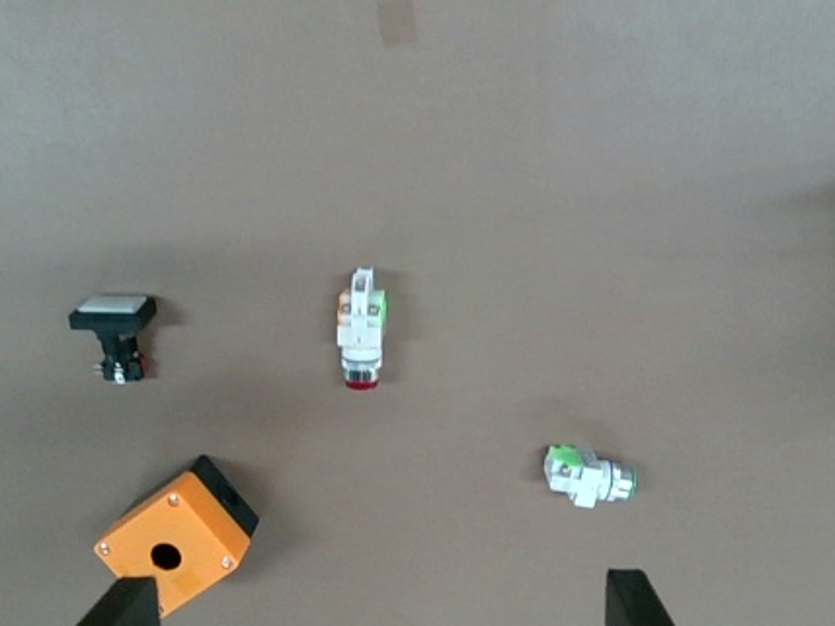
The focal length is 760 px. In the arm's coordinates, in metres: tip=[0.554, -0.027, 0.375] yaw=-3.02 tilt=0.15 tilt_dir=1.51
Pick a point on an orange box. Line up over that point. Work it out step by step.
Orange box: pixel (184, 539)
Where the gripper would land: (435, 265)
Error right in the image ≈ -0.176 m
Error up in the image ≈ -0.177 m
Image right, in the arm's axes = (cos(yaw), sin(yaw)) = (cos(-3.02), sin(-3.02)) = (-0.993, -0.121)
Image up, in the arm's axes = (-sin(yaw), cos(yaw)) = (0.121, -0.993)
Move = error right · image right + error up · image up = -0.176 · (-0.993, -0.121) + (-0.177) · (0.121, -0.993) = (0.153, 0.197) m
Goal = tip + move = (0.554, -0.027) + (0.153, 0.197) = (0.707, 0.170) m
Distance to move = √(0.153² + 0.197²) = 0.249 m
Lined up before moving (within 0.02 m)? 0.249 ≥ 0.02, so no
